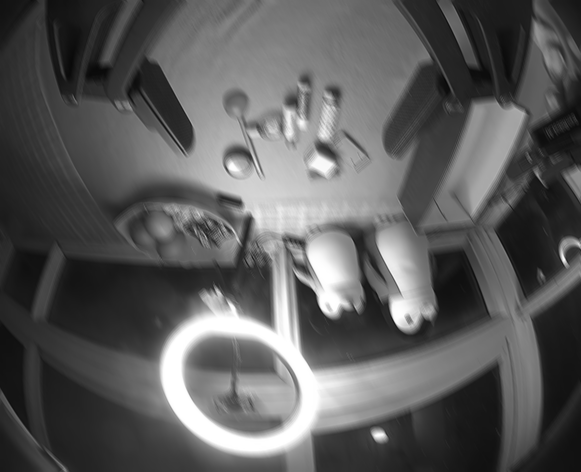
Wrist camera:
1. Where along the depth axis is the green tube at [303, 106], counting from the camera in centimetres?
29.3
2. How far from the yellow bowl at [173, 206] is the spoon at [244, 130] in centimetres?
18.8
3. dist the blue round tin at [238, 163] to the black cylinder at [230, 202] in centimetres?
9.5
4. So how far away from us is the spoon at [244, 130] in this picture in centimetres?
32.5
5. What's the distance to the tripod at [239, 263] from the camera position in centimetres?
44.4
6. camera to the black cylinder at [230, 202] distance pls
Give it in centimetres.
43.0
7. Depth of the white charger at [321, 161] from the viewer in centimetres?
35.9
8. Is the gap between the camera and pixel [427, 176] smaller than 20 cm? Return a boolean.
False
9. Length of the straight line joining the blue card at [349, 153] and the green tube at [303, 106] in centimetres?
12.2
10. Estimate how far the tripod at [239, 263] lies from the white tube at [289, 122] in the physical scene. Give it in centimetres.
28.6
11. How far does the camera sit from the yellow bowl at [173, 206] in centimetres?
37.0
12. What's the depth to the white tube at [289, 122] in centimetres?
30.8
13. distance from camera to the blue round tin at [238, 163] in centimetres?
36.3
